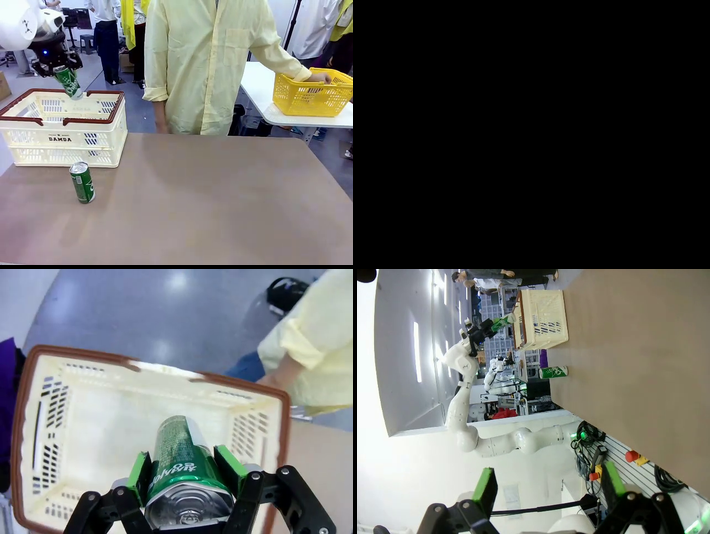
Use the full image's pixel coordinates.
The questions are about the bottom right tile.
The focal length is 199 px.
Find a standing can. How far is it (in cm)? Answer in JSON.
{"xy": [554, 371], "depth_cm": 93.8}
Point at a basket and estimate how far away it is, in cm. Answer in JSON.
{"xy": [541, 318], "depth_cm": 82.9}
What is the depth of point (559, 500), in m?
2.397
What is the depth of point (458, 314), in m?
5.652
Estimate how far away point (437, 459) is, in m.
1.938
